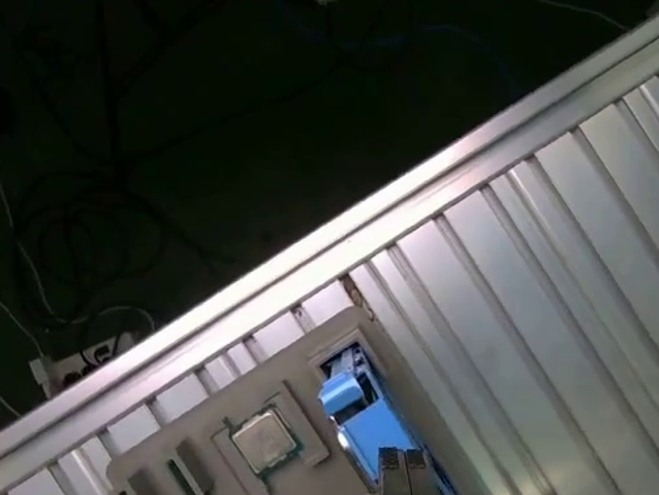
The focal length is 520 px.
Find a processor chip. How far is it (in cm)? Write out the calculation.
Pixel: (265, 441)
Edges: (243, 456), (285, 426)
Apparent span = √((285 - 243)² + (456 - 426)²) = 52 px
Real span ≈ 3.4 cm
Distance from the camera = focal length × real span / apparent span = 520 × 3.4 / 52 = 34.0 cm
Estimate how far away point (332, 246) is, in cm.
36.8
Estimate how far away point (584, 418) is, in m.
0.369
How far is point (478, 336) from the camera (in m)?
0.369
